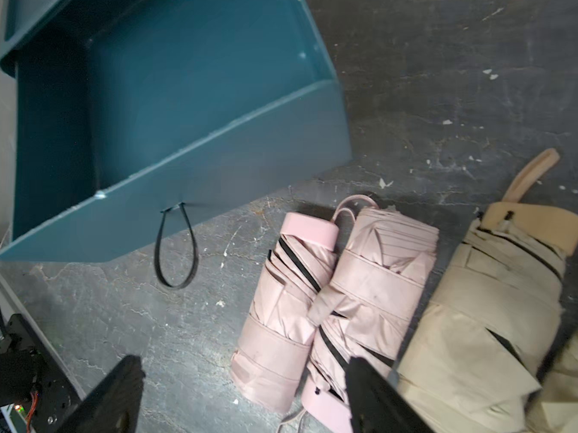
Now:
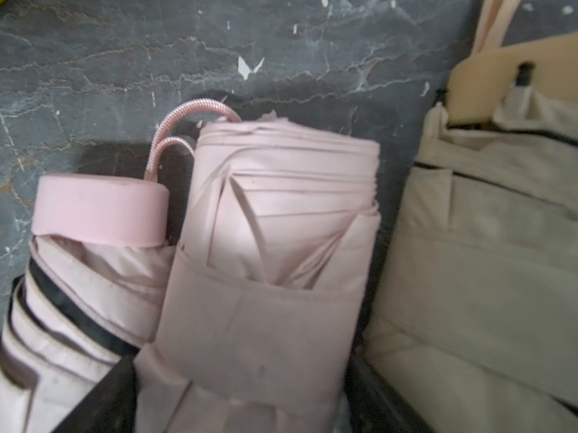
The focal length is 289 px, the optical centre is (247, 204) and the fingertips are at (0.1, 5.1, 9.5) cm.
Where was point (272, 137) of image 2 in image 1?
[393, 218]
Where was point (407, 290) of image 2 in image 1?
[445, 290]
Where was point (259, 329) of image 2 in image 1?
[377, 282]
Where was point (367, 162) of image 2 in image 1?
[432, 235]
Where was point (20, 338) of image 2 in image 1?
[278, 268]
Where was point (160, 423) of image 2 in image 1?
[331, 307]
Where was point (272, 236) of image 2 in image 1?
[386, 252]
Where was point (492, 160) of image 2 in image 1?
[487, 245]
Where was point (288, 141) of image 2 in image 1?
[399, 220]
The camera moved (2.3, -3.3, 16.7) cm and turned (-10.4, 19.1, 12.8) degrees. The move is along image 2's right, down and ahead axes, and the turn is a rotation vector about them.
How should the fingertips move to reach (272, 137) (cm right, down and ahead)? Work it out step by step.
Match in image 1: (393, 218)
Lens distortion: small
With the camera's turn undone = (393, 218) rotated by (10.4, -19.1, -12.8) degrees = (282, 147)
Shift in x = 282 - 272 = 10 px
Pixels from centre = 282 - 247 = 35 px
Depth = (focal length × move right - pixels from centre × move ahead) / shift = (289 × 2.3 - 35 × 16.7) / 10 = (664.7 - 584.5) / 10 = 80.2 / 10 = 8.0 cm
Right of the camera ≈ 0.7 cm
Down from the camera ≈ -1.7 cm
From the fingertips = (right, down, depth) - fingertips = (0.7, -1.7, 8.0) - (0.1, 5.1, 9.5) = (0.6, -6.8, -1.5) cm
Would the fingertips close on that exact spot? no
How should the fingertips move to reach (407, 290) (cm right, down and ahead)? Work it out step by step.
Match in image 1: (445, 290)
Lens distortion: small, but non-square pixels can throw off triangulation
Depth ≈ 9.3 cm
Right of the camera ≈ 5.2 cm
Down from the camera ≈ 2.6 cm
From the fingertips = (right, down, depth) - fingertips = (5.2, 2.6, 9.3) - (0.1, 5.1, 9.5) = (5.1, -2.5, -0.2) cm
Would the fingertips close on that exact spot? no
